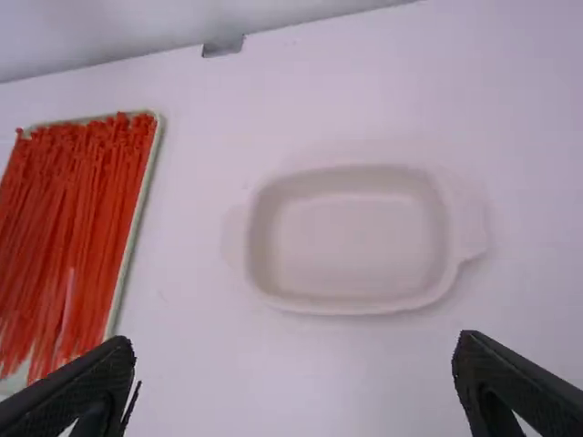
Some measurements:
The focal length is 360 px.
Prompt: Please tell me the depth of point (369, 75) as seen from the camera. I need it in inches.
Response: It's 16.9 inches away.

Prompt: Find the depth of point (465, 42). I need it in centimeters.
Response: The depth is 41.0 centimeters.

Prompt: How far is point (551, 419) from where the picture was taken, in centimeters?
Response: It's about 6.1 centimeters away.

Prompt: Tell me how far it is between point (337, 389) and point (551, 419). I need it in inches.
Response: That's roughly 11.0 inches.

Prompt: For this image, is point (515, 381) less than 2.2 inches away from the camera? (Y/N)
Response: N.

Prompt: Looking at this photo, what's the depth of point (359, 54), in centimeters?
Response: Maybe 44.6 centimeters.

